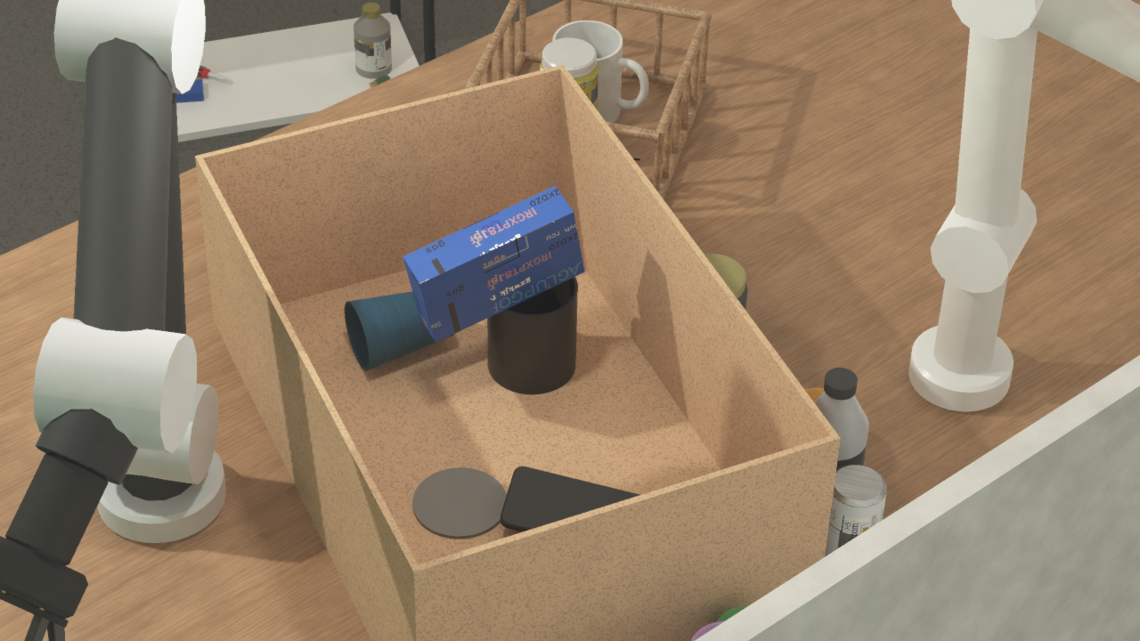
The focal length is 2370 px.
Prompt: Distance of the box at column 495, row 263 from the lens?
Response: I'd say 2.30 meters.

Prompt: Estimate the distance that separates the mug at column 535, row 341 and the cup at column 385, row 328.
Response: Roughly 0.16 meters.

Prompt: Looking at this photo, what's the depth of the spot at column 54, row 511?
Response: About 1.83 meters.

Prompt: What's the range from the camera to the spot at column 1058, row 190?
Response: The camera is 2.69 meters from the spot at column 1058, row 190.

Prompt: From where this photo was taken, how far away is the mug at column 535, row 341?
Response: It's 2.38 meters away.

Prompt: How far is the cup at column 385, row 328 from where the picture was taken?
Response: The cup at column 385, row 328 sits about 2.40 meters away.

Prompt: Say the depth of the spot at column 732, row 368.
Response: Somewhere near 2.25 meters.

Prompt: What is the distance between the camera and the coaster at column 459, row 503?
Response: Around 2.30 meters.

